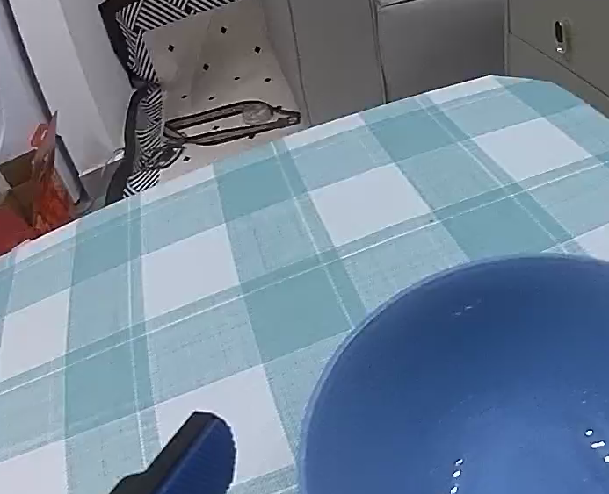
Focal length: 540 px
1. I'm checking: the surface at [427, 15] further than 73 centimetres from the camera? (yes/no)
Yes.
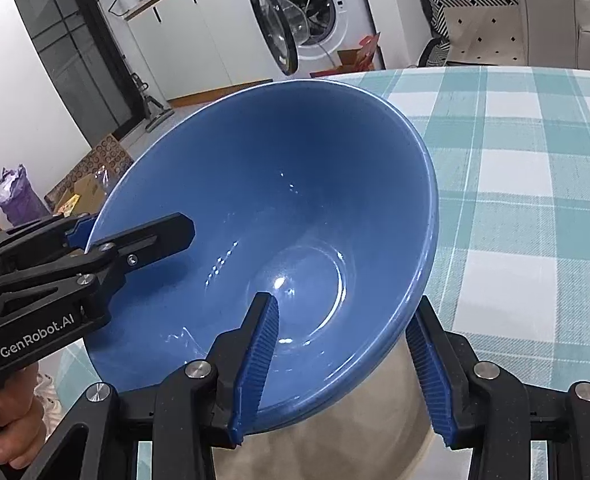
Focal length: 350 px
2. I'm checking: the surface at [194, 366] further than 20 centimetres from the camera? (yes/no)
No.
